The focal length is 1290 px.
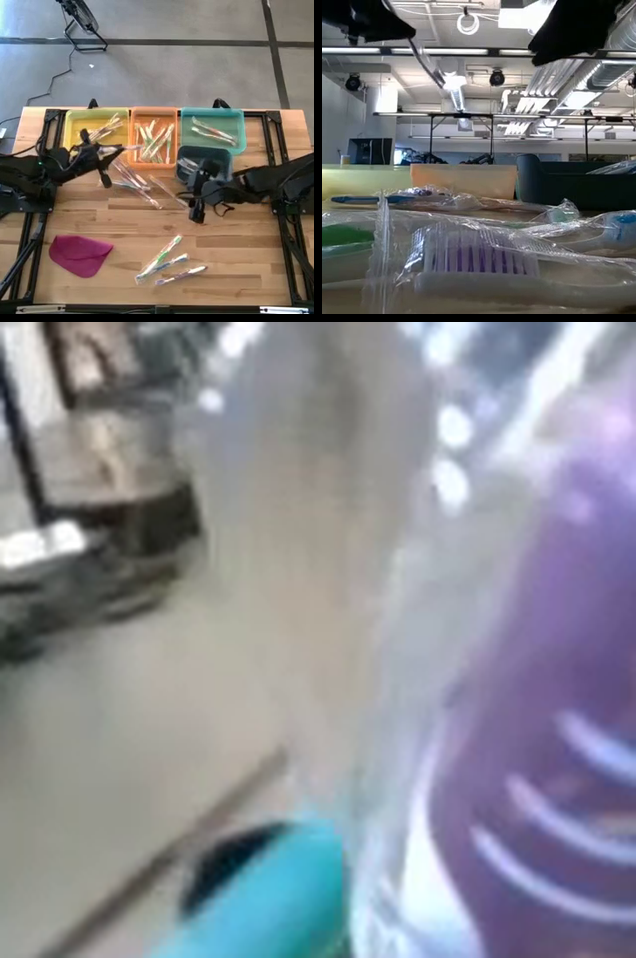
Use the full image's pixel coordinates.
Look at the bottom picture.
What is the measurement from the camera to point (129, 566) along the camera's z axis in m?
4.457

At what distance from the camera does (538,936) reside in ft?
0.198

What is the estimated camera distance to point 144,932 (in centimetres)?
236.9

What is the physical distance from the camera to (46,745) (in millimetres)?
3419

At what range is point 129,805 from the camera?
2.950 metres

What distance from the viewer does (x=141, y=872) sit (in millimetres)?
2614

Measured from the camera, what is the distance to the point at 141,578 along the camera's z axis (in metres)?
4.456
